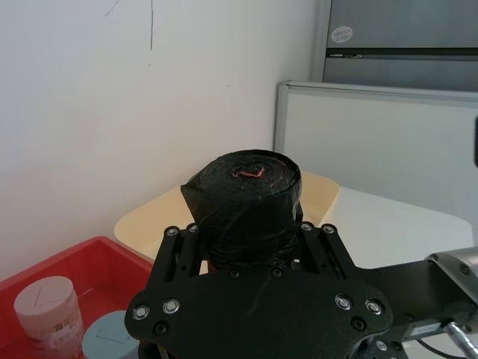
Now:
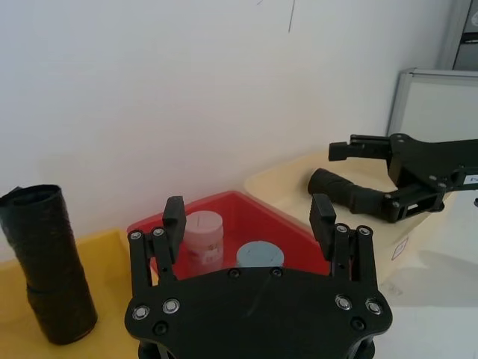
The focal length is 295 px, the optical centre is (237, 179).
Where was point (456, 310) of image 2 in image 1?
hidden
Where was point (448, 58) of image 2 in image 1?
[318, 70]
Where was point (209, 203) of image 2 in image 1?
[65, 259]
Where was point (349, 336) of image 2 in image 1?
on the gripper
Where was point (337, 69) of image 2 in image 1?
[213, 85]
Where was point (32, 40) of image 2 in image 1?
out of view
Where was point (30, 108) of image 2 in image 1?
out of view
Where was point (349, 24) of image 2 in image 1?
[219, 38]
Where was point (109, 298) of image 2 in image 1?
out of view
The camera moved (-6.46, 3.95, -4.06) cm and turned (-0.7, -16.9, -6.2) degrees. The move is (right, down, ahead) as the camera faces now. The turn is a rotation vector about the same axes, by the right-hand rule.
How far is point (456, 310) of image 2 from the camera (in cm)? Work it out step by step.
In image 1: hidden, so can't triangulate
Estimated depth ≈ 36.3 cm
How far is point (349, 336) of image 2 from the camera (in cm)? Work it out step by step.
In image 1: it moves with the camera, so can't triangulate
Estimated depth ≈ 9.7 cm
